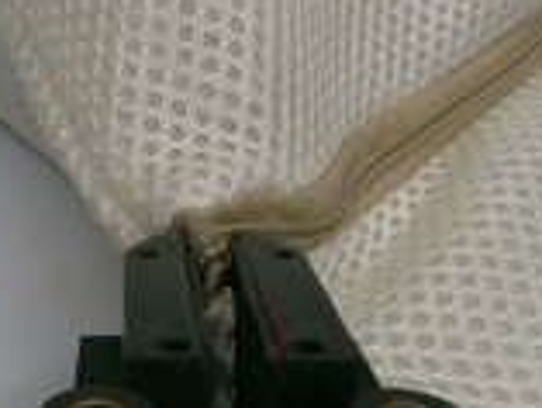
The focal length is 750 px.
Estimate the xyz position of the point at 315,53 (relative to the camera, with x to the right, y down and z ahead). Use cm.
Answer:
(0.8, -2.8, 14.9)

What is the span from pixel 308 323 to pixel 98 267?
0.306ft

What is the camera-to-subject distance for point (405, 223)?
151 millimetres

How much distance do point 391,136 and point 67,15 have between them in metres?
0.069

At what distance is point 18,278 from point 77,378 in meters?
0.082

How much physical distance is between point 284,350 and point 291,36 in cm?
7.8

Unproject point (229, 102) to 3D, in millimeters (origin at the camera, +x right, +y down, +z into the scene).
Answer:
(-8, -17, 130)

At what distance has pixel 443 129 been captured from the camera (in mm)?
170

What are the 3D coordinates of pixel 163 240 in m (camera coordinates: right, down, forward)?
(-0.016, 0.005, 0.108)

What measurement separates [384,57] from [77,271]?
0.081m

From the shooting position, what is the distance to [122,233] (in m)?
0.121

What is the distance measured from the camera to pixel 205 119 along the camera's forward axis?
128 millimetres

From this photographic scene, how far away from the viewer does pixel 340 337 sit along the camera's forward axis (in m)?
0.083

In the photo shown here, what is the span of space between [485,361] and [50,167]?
0.113 meters

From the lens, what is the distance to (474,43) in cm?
18.5

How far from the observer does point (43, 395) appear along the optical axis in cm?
14.1

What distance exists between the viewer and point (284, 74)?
13.7 centimetres

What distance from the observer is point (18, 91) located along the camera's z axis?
15.8 centimetres
